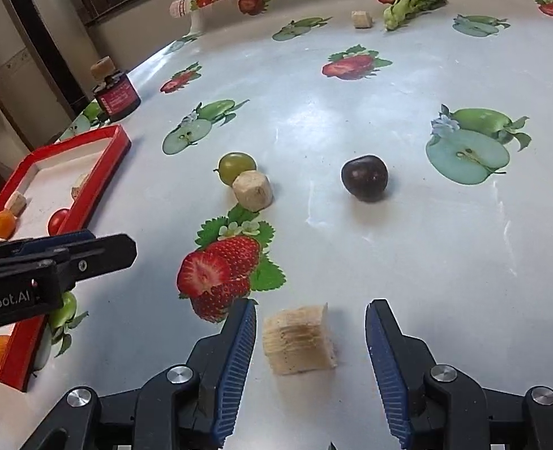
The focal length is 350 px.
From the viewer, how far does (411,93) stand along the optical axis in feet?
0.901

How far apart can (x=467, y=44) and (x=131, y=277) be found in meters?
0.404

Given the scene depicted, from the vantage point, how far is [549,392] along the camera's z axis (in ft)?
0.197

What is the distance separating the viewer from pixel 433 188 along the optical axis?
0.203m

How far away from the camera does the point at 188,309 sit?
205mm

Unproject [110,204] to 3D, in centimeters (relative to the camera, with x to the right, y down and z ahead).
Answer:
(-16.3, -1.9, 31.4)

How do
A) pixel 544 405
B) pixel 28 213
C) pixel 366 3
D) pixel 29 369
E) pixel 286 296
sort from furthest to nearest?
pixel 366 3 > pixel 28 213 > pixel 29 369 > pixel 286 296 > pixel 544 405

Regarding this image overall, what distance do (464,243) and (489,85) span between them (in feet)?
0.588

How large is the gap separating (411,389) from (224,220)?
18.9 cm

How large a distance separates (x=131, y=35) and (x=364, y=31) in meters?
1.830

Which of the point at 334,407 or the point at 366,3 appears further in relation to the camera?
the point at 366,3

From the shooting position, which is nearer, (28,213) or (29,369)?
(29,369)

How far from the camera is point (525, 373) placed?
0.386ft

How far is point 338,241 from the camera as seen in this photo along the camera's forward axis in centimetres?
20.2

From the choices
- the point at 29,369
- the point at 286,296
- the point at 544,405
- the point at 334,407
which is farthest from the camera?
the point at 29,369

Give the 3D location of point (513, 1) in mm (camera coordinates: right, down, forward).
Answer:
(352, -343, 357)

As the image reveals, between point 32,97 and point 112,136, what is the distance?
6.693 feet

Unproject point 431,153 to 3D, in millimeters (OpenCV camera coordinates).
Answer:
(107, -49, 222)

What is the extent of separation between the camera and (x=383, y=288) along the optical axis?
17.3cm

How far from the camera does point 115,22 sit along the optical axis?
1.649 meters

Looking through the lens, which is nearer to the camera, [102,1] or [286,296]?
[286,296]

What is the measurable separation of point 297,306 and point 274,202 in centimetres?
8.2

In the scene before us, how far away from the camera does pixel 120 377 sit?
0.186 m
